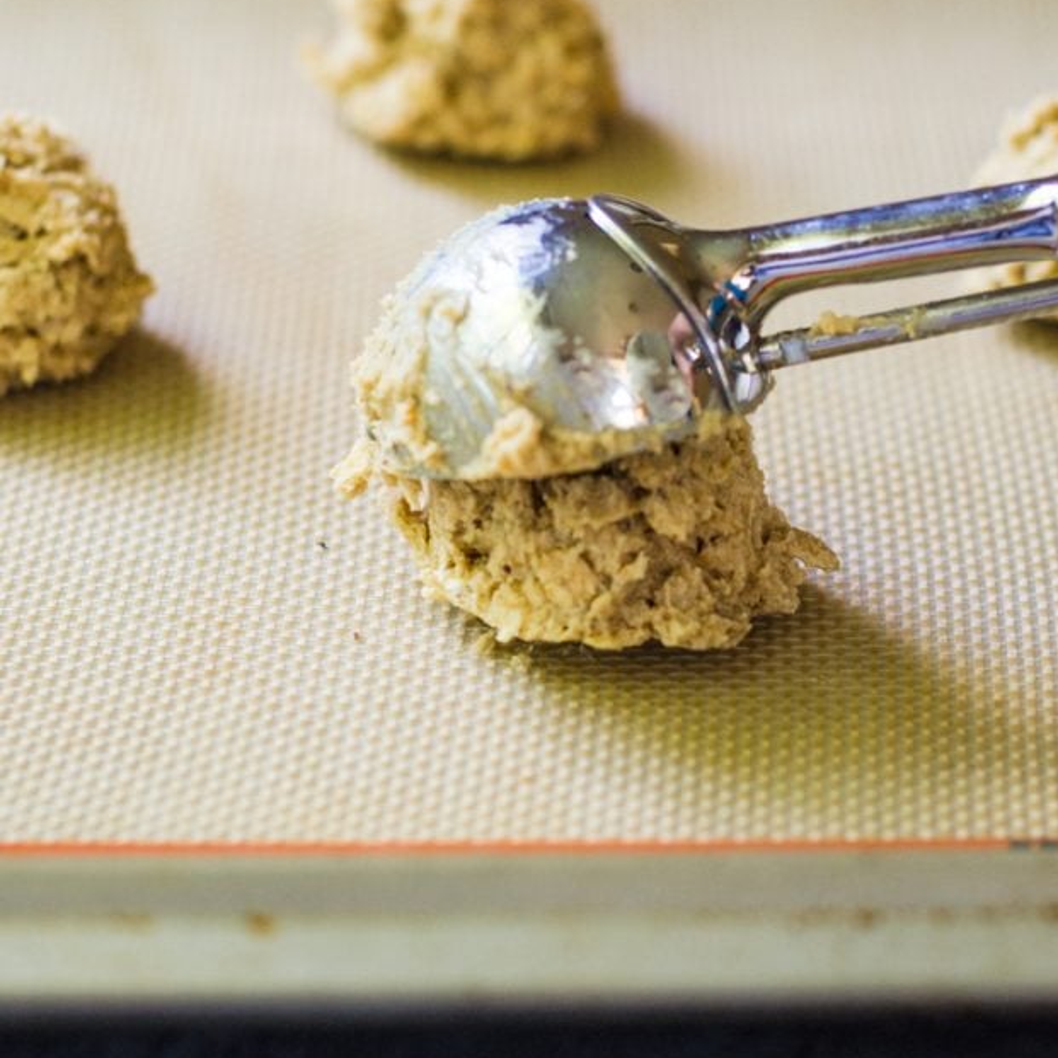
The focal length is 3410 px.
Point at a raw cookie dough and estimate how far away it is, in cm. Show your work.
Location: (610, 546)
Opposite edges: (343, 489), (830, 552)
Size in pixels = sqrt((830 - 343)^2 + (552 - 489)^2) = 491 px
Physical size: about 5.1 cm
Distance = focal length * physical size / size in pixels = 3410 * 5.1 / 491 = 35.4 cm
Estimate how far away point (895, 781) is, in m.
0.341
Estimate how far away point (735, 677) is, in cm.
35.4
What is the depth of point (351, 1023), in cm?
33.2
